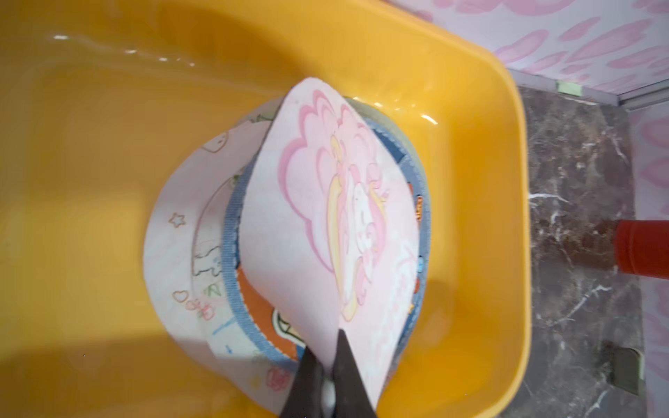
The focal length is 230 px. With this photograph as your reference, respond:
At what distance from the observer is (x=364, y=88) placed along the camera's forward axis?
0.19m

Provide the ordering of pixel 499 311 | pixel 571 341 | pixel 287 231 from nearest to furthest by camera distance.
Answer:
pixel 287 231, pixel 499 311, pixel 571 341

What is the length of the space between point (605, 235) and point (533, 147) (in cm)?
24.0

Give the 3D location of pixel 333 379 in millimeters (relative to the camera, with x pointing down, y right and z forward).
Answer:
(48, 2, 71)

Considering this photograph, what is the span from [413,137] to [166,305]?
235mm

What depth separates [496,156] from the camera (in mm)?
202

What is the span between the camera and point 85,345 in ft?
0.43

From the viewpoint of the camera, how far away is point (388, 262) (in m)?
0.17

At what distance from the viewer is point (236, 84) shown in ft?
0.54

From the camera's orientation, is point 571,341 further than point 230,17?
Yes

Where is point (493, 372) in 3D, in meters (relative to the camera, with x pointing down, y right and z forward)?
(0.121, 0.130, 0.184)

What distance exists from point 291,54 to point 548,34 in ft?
1.05

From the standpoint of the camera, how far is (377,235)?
0.554ft

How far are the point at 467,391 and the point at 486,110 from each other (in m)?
0.21

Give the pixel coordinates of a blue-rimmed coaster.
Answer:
(232,231)

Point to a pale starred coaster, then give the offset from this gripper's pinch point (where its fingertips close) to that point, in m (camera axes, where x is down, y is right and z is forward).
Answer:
(170, 231), offset (-0.037, -0.093, 0.044)

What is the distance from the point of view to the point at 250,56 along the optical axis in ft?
0.51

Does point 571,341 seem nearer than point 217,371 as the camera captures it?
No

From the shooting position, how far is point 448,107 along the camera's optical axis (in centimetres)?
21.9
